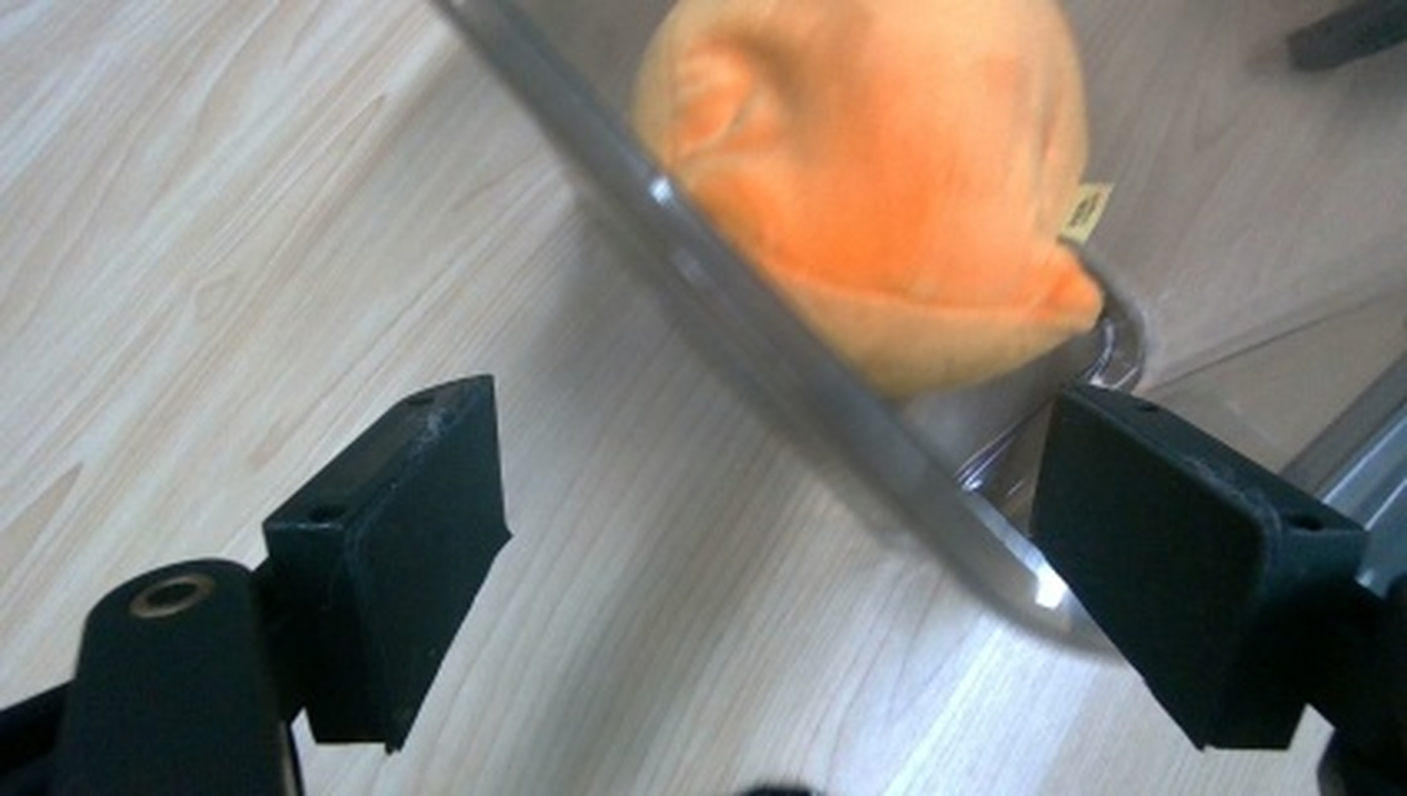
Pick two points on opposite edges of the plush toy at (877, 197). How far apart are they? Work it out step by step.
Real size ≈ 8.9 cm
Endpoints: (691, 197), (1073, 197)
Apparent size = 1073 − 691 = 382 px
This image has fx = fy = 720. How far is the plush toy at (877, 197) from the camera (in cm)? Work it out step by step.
Distance = focal length × real size / apparent size = 720 × 8.9 / 382 = 16.8 cm
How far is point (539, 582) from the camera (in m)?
0.24
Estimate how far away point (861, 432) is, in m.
0.24
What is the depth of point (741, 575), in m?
0.23
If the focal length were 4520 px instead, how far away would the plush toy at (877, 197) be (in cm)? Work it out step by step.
Distance = focal length × real size / apparent size = 4520 × 8.9 / 382 = 105.3 cm
